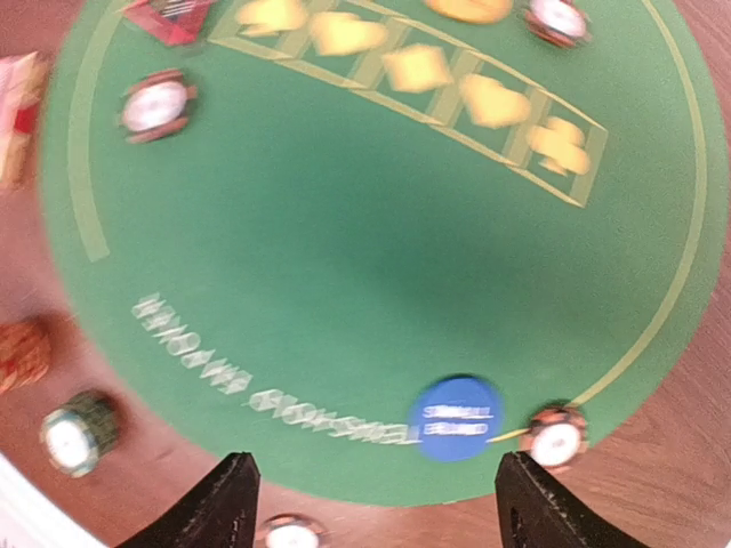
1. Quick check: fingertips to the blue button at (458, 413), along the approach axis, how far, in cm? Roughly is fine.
Around 8 centimeters
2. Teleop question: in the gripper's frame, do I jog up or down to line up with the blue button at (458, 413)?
Down
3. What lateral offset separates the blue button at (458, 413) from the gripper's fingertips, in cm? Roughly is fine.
4 centimeters to the right
